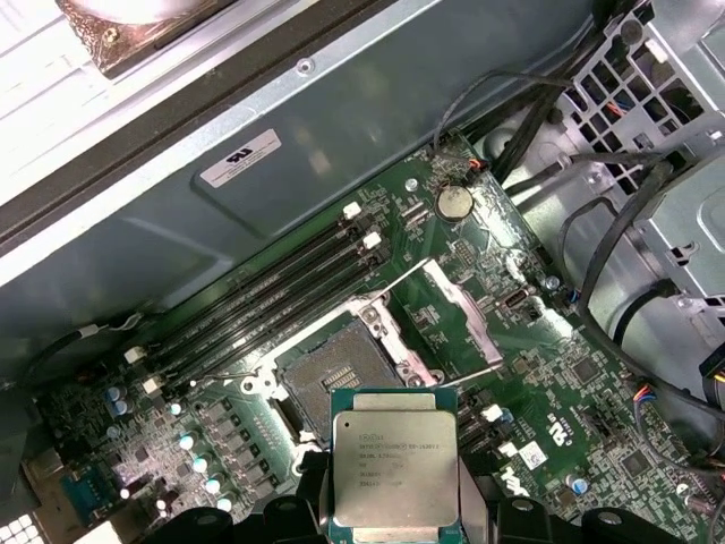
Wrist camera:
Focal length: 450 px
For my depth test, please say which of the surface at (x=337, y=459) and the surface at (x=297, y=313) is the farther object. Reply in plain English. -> The surface at (x=297, y=313) is further away.
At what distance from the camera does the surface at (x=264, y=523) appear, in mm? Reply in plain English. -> 103 millimetres, roughly.
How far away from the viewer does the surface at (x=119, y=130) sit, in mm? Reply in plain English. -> It's about 121 millimetres away.
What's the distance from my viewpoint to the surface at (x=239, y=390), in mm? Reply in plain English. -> Looks like 262 millimetres.
